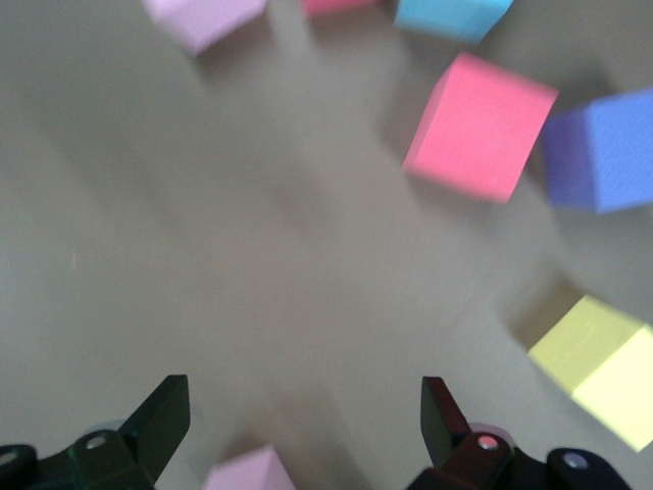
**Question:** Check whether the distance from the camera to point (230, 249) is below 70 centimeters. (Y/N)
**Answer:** Y

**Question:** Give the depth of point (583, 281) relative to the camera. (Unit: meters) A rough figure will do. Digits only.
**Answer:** 0.30

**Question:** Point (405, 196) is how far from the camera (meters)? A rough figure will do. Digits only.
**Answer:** 0.29

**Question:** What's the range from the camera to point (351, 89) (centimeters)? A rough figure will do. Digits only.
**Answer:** 28

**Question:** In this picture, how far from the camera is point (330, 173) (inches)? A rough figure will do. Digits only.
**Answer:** 12

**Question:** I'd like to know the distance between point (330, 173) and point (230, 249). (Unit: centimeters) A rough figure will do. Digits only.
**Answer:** 10

